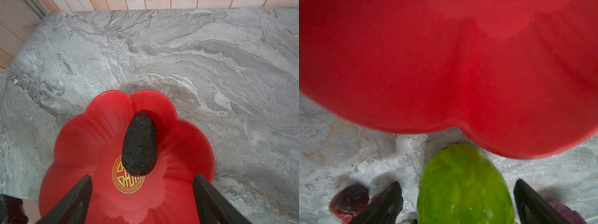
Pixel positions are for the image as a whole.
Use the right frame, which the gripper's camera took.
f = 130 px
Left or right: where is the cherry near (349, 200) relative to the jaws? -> Left.
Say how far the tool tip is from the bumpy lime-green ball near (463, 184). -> 2.5 cm.
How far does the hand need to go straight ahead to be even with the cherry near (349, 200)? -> 0.5 cm.
